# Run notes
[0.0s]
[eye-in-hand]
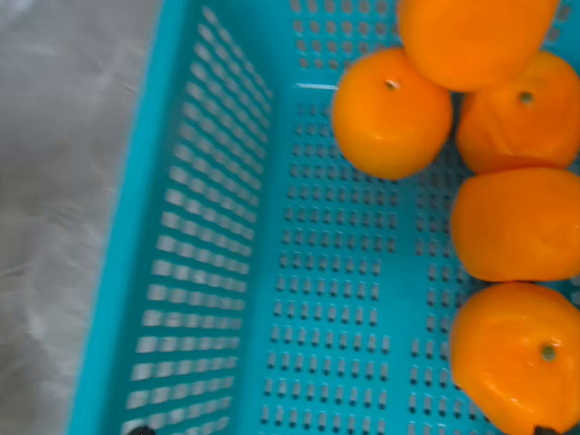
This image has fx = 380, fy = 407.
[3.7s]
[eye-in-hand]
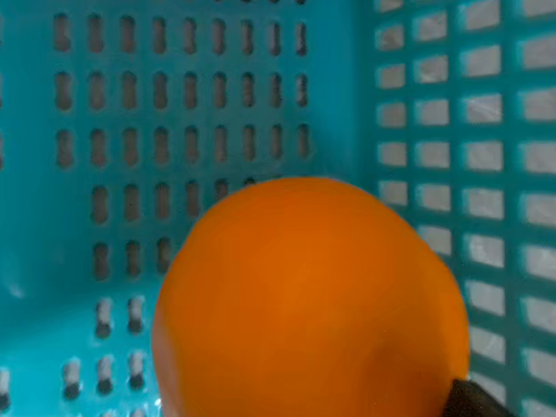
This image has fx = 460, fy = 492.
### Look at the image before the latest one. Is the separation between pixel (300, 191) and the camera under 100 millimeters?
No

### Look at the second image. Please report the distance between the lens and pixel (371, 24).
140 millimeters

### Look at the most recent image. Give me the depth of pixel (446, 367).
103 millimeters

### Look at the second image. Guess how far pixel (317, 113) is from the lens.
147 millimeters

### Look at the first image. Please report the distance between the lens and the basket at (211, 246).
216 millimeters

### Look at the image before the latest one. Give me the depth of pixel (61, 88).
329 millimeters

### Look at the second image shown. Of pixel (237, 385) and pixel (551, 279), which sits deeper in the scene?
Pixel (551, 279)

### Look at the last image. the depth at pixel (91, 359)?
131 millimeters

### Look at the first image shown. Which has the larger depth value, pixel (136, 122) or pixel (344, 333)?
Pixel (344, 333)

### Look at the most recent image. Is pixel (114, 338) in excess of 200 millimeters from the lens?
No

